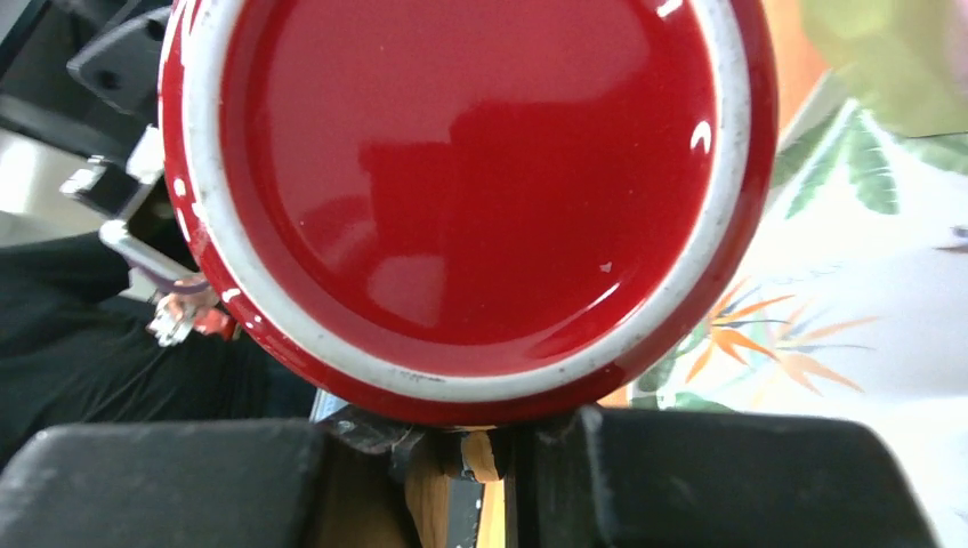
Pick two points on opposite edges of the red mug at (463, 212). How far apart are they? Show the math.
Actual span ≈ 8.0 cm
Edges: (176, 212), (759, 212)
Span in the image = 759 - 176 = 583 px
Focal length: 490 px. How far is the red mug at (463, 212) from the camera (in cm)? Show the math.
Distance from the camera = focal length × actual span / span in the image = 490 × 8.0 / 583 = 6.7 cm
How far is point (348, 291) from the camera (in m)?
0.069
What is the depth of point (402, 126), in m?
0.069
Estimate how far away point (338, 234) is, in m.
0.069
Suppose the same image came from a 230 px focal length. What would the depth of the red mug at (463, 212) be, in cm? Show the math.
Distance from the camera = focal length × actual span / span in the image = 230 × 8.0 / 583 = 3.2 cm
